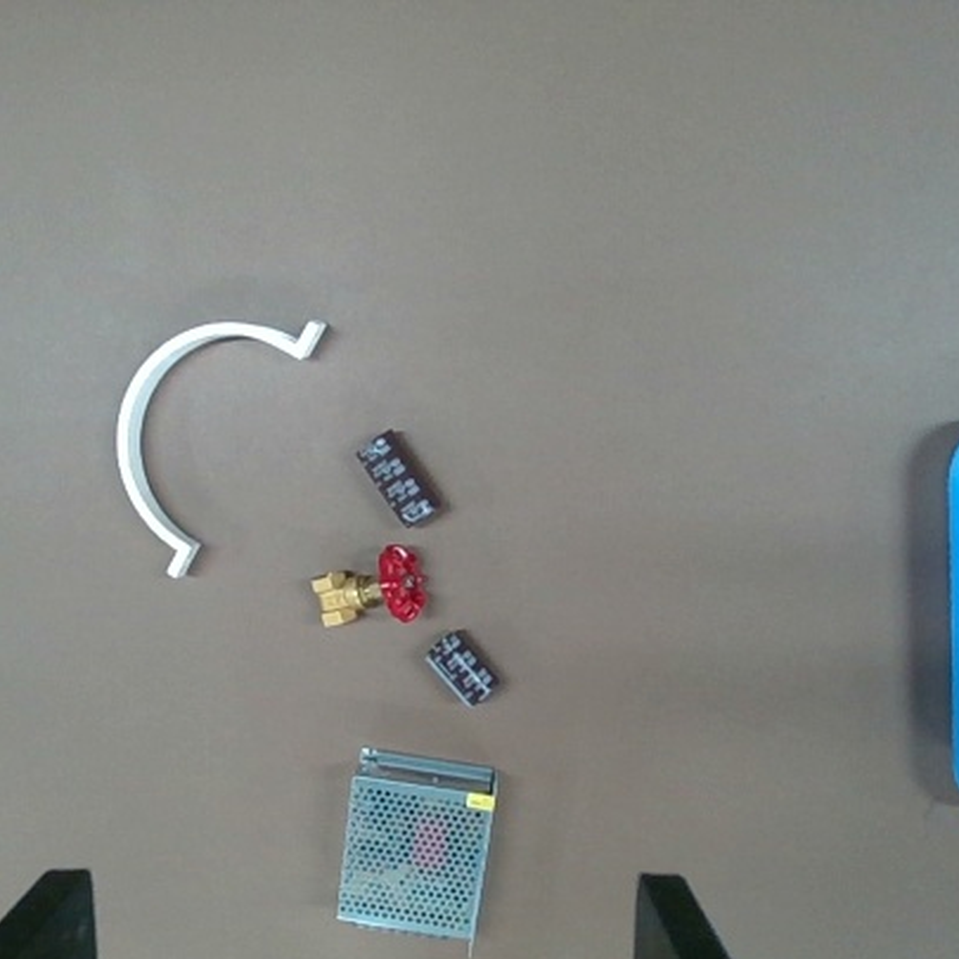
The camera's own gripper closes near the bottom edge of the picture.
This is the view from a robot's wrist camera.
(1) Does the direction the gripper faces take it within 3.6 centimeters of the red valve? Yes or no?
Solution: Yes
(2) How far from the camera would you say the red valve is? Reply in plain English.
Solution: It's about 60.2 centimeters away.
